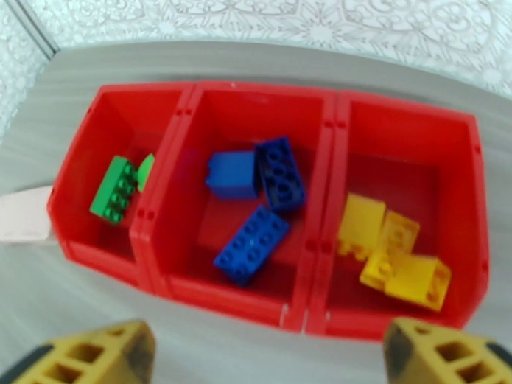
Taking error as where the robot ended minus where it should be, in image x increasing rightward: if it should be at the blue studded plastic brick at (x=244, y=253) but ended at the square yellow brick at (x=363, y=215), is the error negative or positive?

positive

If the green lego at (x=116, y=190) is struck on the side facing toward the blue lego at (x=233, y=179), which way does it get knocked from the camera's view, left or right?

left

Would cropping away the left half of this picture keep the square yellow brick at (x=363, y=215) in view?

yes

